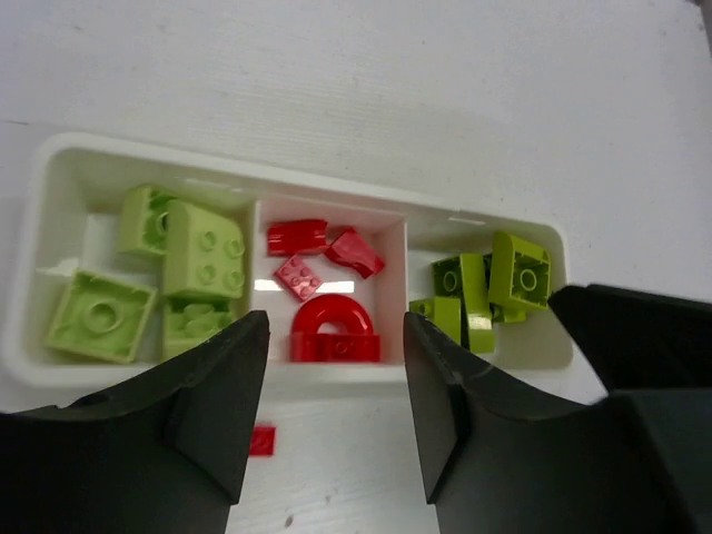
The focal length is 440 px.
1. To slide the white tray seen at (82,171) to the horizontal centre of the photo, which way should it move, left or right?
Right
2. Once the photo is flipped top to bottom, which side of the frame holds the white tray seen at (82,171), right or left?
Left
